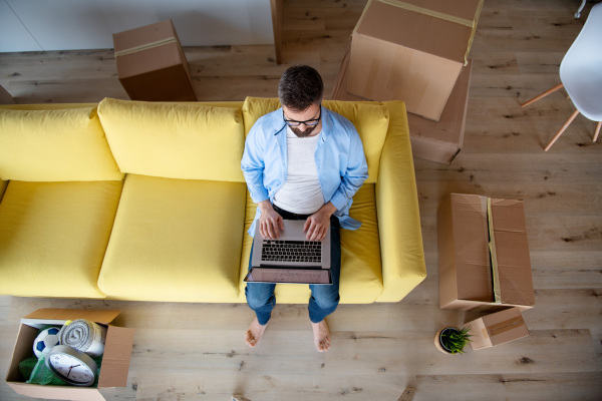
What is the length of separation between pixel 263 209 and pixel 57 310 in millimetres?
1205

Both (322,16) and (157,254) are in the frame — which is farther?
(322,16)

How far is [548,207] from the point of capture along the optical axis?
215cm

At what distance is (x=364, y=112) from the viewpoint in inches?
61.2

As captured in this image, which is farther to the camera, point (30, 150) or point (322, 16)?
point (322, 16)

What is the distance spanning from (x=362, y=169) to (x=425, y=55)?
2.12ft

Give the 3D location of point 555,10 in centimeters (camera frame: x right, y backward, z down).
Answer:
(193, -274, -144)

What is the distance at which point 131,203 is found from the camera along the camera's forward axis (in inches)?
68.4

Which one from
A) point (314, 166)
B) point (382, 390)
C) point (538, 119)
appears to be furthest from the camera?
point (538, 119)

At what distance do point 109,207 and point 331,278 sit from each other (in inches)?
45.3

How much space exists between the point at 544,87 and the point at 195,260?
2.53 meters

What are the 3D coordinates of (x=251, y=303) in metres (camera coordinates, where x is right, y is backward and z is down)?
(-0.22, -1.63, 0.47)

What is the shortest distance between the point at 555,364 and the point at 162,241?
2025 millimetres

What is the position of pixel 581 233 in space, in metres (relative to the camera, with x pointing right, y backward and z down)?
(1.62, -2.08, 0.19)

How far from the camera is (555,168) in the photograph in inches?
88.7

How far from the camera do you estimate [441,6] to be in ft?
5.63

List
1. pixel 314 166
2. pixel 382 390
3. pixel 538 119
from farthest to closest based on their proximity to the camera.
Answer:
pixel 538 119 → pixel 382 390 → pixel 314 166

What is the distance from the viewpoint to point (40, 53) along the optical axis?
8.57ft

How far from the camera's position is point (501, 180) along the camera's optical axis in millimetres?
2215

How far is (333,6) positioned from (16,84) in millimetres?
2337

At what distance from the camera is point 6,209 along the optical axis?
5.65 ft

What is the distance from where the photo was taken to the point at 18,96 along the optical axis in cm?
246

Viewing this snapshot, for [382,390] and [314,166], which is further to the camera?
[382,390]
